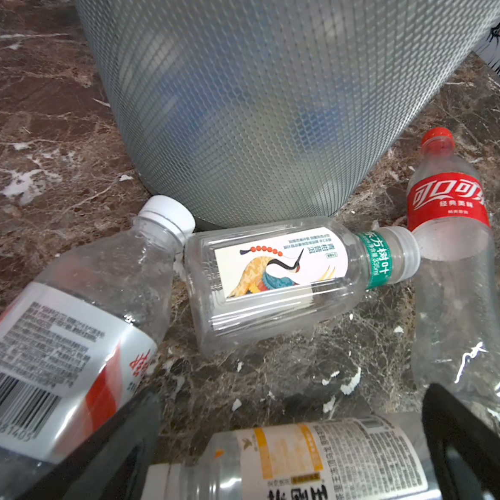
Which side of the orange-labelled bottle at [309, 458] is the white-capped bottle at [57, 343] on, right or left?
Left
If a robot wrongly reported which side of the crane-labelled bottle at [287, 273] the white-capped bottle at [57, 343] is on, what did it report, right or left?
Right
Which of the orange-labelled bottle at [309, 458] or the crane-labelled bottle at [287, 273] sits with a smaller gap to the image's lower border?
The orange-labelled bottle
